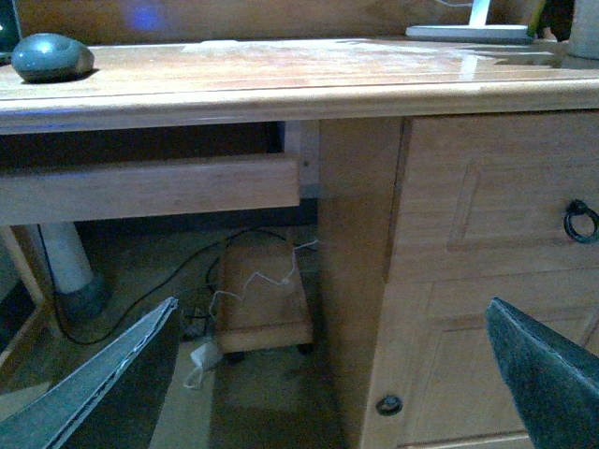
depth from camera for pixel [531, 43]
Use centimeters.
59.5 cm
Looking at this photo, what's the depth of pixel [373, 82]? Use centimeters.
31.7 cm
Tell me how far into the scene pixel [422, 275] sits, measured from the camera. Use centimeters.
43.4 cm
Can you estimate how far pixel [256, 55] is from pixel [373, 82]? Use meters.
0.243 m
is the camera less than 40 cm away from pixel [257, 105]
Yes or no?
Yes
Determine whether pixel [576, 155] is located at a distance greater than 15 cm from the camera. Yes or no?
Yes
